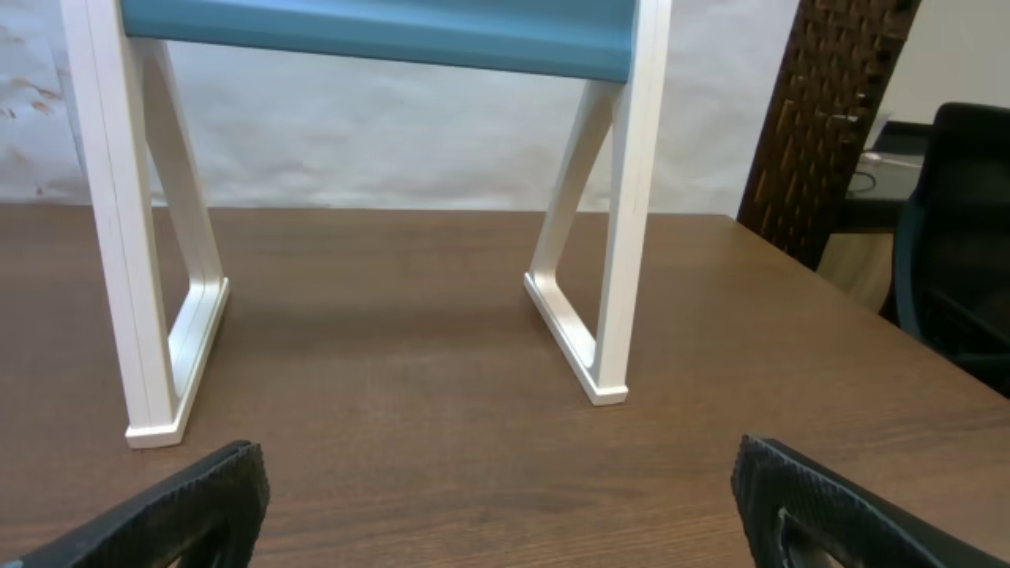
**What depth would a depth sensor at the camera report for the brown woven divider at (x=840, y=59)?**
73.1 centimeters

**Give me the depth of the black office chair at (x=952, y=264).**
74.0 centimeters

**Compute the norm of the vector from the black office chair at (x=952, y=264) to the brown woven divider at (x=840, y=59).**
33.7 centimeters

